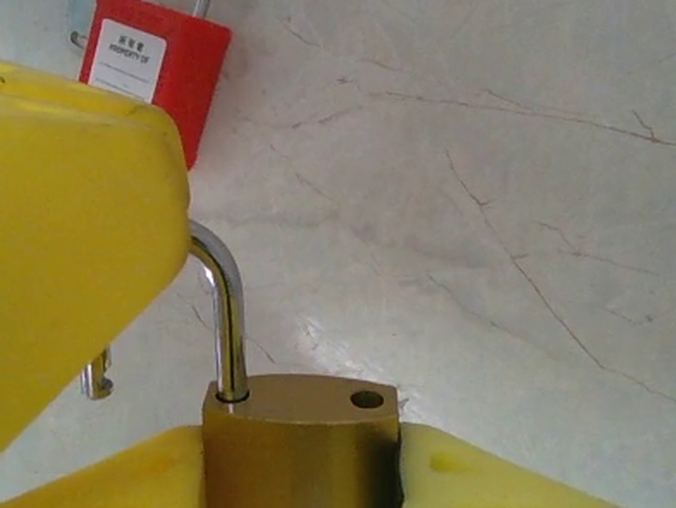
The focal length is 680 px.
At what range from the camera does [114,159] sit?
0.059 metres

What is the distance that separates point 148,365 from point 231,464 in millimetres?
147

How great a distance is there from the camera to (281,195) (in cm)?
19.2

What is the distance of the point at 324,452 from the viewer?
8.2cm

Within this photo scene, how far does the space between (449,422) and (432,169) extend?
0.063m

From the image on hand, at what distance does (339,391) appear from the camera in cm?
9.2

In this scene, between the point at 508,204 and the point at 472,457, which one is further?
the point at 508,204

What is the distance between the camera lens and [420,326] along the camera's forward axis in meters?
0.176

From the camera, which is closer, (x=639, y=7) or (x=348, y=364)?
(x=639, y=7)

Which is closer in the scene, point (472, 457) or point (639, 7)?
point (472, 457)

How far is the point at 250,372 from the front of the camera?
20.2 cm

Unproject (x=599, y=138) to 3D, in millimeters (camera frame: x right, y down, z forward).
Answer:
(57, -26, 152)

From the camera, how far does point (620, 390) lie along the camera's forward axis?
155 mm

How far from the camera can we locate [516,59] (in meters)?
0.158

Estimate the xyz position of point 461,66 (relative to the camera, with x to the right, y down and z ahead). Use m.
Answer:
(0.030, -0.046, 0.164)

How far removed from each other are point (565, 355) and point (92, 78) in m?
0.151

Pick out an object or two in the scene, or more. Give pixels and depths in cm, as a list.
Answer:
- brass lock [300, 474]: 8.3 cm
- red lock [150, 71]: 18.5 cm

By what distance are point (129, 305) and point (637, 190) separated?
0.401 feet
